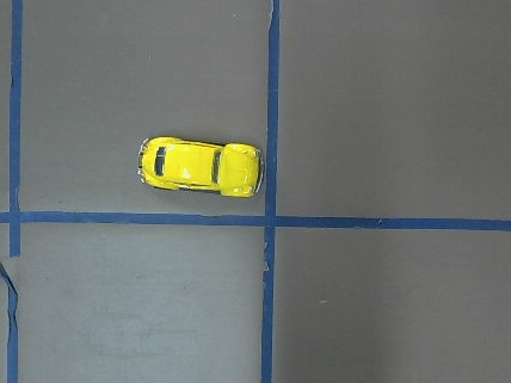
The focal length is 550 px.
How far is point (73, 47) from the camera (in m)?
0.517
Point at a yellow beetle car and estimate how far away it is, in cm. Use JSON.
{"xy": [172, 162], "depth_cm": 49.4}
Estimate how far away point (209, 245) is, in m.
0.518
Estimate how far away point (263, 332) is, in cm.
51.8
